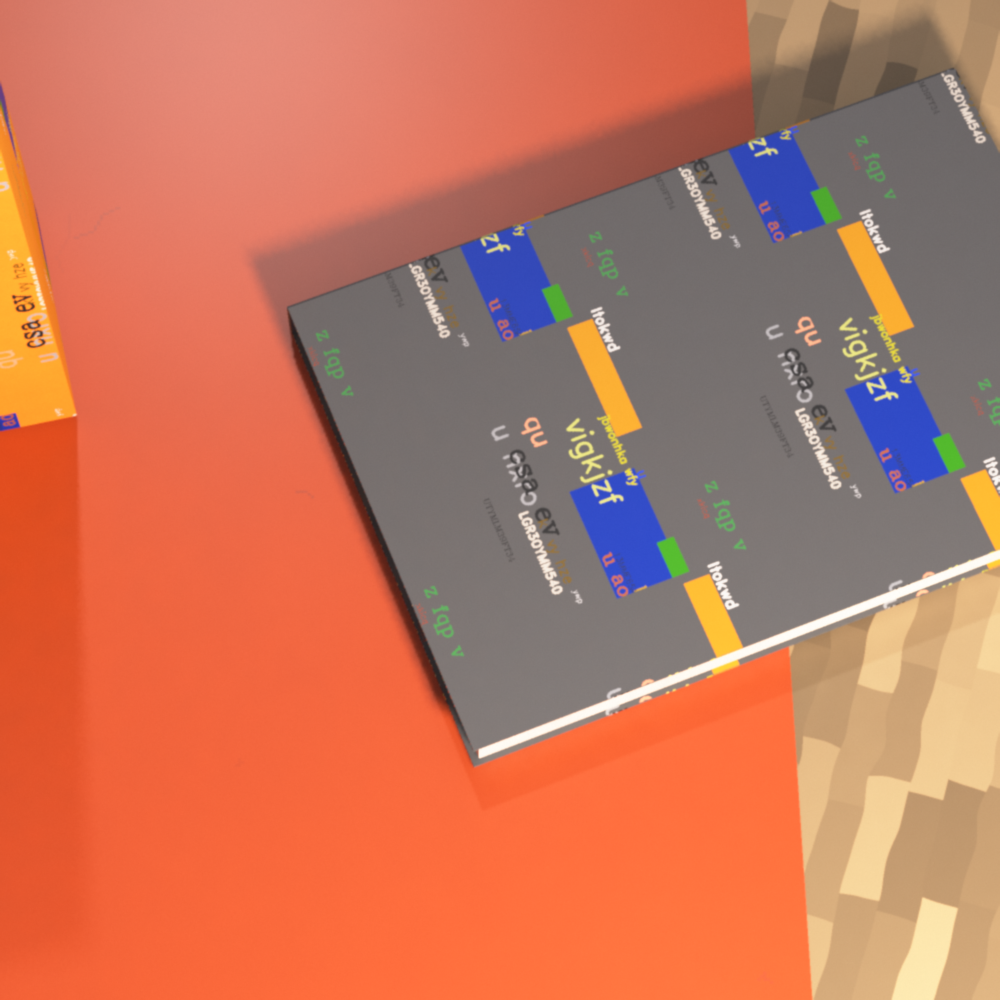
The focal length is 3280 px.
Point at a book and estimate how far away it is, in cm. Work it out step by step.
Pixel: (682, 413)
Edge pixels: (623, 186), (798, 642)
Apparent size = sqrt((798 - 623)^2 + (642 - 186)^2) = 488 px
Physical size: about 13.2 cm
Depth = focal length * physical size / apparent size = 3280 * 13.2 / 488 = 88.7 cm
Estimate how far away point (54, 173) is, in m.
0.887
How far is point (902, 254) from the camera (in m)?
0.863
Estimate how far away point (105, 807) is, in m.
0.819
